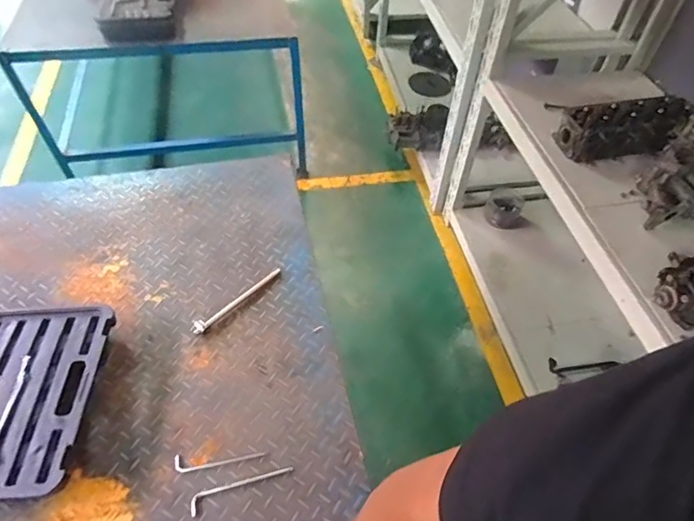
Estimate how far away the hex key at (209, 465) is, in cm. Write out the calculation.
Edges: (173, 459), (264, 456)
Actual span ≈ 17.4 cm
Apparent span = sqrt((264 - 173)^2 + (459 - 456)^2) = 91 px
Focal length ≈ 470 px
Depth = focal length * actual span / apparent span = 470 * 17.4 / 91 = 89.9 cm
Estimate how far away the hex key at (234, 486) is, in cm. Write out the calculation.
Edges: (191, 515), (292, 467)
Actual span ≈ 21.1 cm
Apparent span = sqrt((292 - 191)^2 + (515 - 467)^2) = 112 px
Depth = focal length * actual span / apparent span = 470 * 21.1 / 112 = 88.5 cm
